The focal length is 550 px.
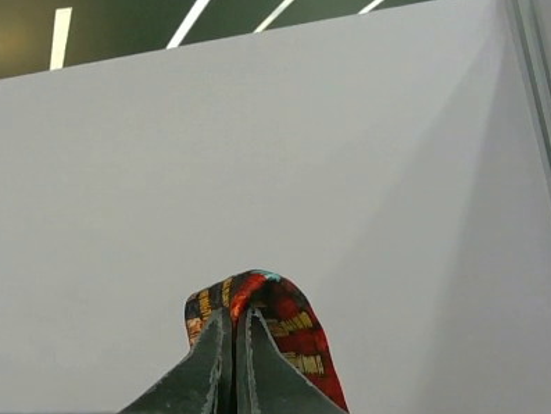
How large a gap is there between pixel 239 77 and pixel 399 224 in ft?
0.934

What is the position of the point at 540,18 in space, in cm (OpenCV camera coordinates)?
(39.1, -27.7, 85.0)

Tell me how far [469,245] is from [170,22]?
3.062ft

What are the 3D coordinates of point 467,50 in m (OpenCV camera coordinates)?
(0.277, -0.225, 0.827)

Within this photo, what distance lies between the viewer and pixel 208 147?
65.1cm

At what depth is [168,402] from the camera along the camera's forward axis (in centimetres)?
8.2

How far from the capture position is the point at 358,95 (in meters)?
0.746

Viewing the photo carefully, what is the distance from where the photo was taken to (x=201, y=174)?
0.644 metres

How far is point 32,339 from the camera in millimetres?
542

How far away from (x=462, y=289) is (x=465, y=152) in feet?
0.644

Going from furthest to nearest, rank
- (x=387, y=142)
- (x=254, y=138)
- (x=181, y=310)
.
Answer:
1. (x=387, y=142)
2. (x=254, y=138)
3. (x=181, y=310)

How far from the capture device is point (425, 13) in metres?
0.807

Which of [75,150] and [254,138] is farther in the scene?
[254,138]

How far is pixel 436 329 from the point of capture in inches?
29.30

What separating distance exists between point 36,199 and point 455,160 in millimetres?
560

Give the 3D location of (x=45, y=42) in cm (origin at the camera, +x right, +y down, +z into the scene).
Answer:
(-51.5, -36.7, 121.5)

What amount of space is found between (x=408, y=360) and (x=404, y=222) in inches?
7.23

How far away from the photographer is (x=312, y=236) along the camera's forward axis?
690 mm

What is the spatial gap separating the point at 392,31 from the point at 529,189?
0.312 m

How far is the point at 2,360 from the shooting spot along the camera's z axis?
52.7cm

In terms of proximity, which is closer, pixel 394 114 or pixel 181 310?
pixel 181 310

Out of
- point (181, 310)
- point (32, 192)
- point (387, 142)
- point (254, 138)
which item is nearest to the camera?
point (32, 192)

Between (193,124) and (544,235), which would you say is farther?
(544,235)
